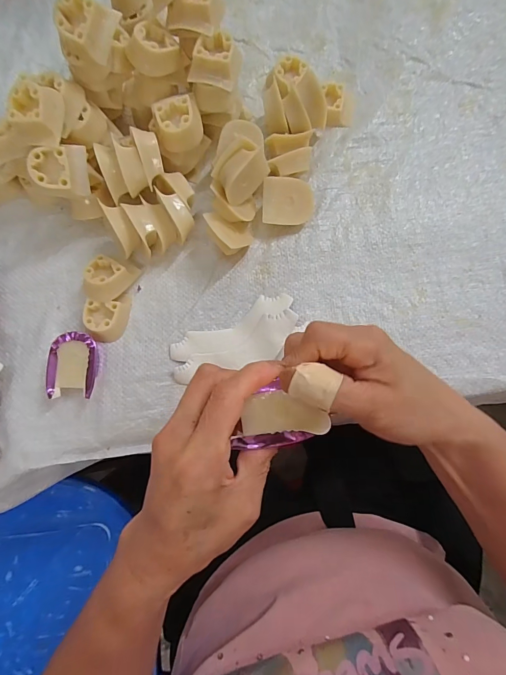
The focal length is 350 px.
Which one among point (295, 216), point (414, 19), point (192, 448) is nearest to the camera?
point (192, 448)

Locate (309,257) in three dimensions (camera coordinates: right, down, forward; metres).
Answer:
(0.053, -0.075, 0.332)

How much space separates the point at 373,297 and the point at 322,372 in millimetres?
163

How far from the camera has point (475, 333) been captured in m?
0.318

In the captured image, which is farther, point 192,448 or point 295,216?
point 295,216

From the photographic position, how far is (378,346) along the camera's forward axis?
0.195m

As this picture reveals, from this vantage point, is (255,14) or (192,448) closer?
(192,448)

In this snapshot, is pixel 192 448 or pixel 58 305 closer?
pixel 192 448

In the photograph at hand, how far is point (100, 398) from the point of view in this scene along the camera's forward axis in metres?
0.311

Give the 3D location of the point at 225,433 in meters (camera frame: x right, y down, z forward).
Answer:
(-0.014, 0.049, 0.180)

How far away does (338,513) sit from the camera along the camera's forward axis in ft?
1.168

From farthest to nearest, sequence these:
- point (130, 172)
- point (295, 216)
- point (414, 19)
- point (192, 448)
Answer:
point (414, 19) → point (295, 216) → point (130, 172) → point (192, 448)

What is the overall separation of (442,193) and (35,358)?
0.408m

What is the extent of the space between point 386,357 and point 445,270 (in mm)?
186

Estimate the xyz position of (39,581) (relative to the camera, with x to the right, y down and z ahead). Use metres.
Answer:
(-0.318, 0.365, 0.529)

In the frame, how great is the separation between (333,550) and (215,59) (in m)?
0.406

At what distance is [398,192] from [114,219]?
0.261 metres

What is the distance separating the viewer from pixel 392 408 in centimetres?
19.0

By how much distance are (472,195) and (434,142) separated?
0.066m

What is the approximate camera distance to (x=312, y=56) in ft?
1.206

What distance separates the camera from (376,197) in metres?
0.340

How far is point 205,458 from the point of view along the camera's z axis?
0.173 metres

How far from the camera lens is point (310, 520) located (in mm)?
365
